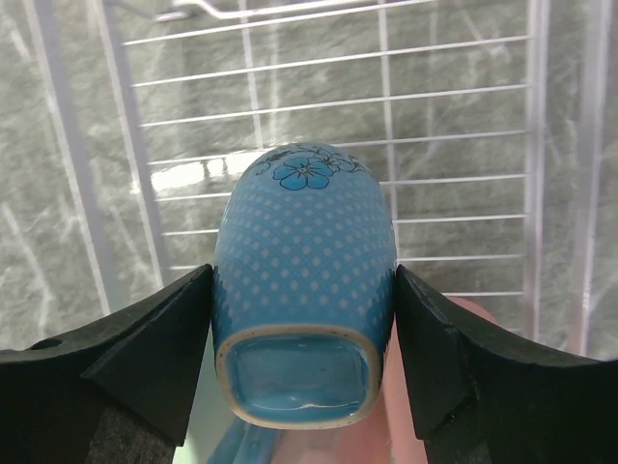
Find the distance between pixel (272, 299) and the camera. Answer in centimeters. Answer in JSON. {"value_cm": 11.2}
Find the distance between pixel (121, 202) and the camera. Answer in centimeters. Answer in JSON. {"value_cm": 33.0}
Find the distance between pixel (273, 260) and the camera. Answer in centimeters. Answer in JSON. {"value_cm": 12.0}
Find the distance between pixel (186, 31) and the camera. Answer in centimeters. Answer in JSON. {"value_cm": 28.3}
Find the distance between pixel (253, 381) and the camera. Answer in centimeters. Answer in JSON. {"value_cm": 11.8}
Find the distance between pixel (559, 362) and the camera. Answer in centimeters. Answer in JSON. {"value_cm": 6.1}
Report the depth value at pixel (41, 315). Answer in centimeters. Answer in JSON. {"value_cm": 37.8}
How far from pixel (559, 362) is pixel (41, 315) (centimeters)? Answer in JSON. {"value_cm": 45.3}
